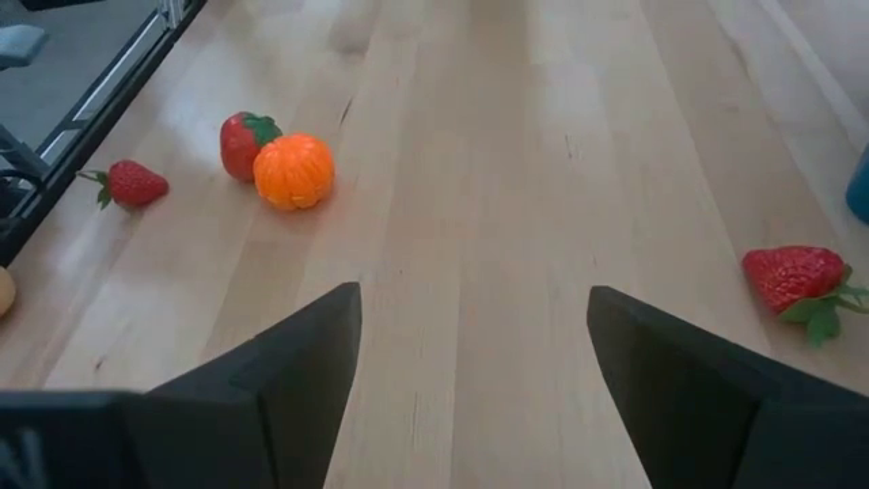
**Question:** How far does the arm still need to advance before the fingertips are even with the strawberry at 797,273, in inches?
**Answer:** That'd be 3.1 in.

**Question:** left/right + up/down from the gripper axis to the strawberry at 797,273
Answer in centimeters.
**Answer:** It's 14.9 cm right and 2.4 cm down.

